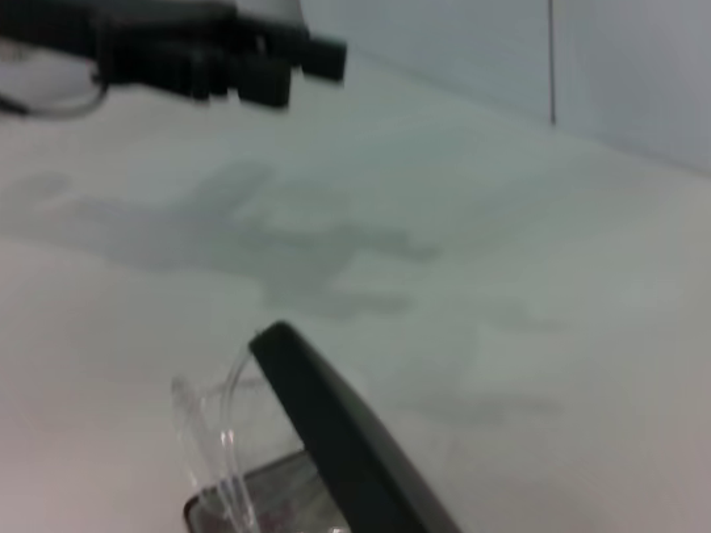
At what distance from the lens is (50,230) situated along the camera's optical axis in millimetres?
562

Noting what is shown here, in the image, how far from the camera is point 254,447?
35.9 cm

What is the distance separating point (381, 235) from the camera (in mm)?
495

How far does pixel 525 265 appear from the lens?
44.3 centimetres

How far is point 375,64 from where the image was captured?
753mm

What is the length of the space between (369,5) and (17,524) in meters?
0.541

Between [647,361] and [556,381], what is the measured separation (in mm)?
44

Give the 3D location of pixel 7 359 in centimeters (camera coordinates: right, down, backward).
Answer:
(-18.5, 4.9, -43.7)

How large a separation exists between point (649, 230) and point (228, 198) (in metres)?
0.283

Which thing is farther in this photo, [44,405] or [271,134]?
[271,134]

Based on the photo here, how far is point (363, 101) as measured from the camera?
2.246ft

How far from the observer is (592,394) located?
355 mm

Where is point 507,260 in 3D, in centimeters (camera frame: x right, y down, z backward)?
(8.7, -0.3, -45.1)

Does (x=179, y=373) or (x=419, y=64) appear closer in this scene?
(x=179, y=373)

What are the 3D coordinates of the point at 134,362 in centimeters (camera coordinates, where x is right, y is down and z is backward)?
(-11.3, 5.0, -41.7)

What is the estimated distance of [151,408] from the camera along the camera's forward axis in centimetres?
38.6

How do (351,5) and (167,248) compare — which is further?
(351,5)

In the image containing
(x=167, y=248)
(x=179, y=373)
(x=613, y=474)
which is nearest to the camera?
(x=613, y=474)

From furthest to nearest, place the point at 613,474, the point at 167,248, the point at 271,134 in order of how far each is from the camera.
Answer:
1. the point at 271,134
2. the point at 167,248
3. the point at 613,474

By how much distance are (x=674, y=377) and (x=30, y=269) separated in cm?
38.8

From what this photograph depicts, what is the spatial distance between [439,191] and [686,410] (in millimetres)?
237

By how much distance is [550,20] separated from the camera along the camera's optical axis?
0.540 meters

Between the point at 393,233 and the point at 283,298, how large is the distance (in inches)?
3.43
